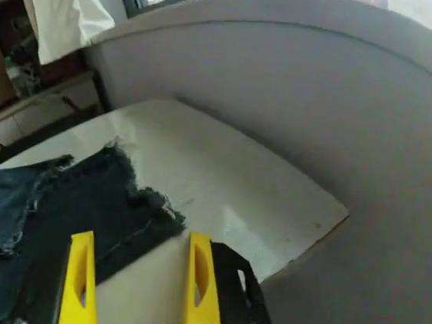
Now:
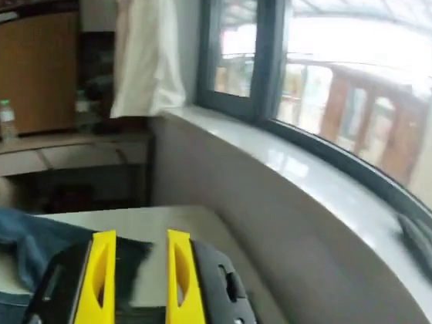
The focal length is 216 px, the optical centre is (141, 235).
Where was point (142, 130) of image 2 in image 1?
[83, 70]
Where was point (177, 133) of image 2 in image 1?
[113, 48]
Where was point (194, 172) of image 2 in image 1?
[142, 74]
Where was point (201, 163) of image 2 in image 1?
[144, 57]
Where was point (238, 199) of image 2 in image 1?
[193, 63]
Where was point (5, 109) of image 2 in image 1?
out of view
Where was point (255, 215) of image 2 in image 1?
[219, 67]
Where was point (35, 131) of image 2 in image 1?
out of view
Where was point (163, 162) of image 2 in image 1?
[115, 90]
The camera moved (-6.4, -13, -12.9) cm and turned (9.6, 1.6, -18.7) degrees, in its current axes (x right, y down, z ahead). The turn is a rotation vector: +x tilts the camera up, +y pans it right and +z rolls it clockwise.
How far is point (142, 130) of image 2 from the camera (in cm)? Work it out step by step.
Same point in image 1: (83, 70)
Lens distortion: too large to triangulate
Estimated depth ≈ 117.7 cm
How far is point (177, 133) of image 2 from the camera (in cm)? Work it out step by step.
Same point in image 1: (113, 48)
Lens distortion: too large to triangulate
Estimated depth ≈ 80.9 cm
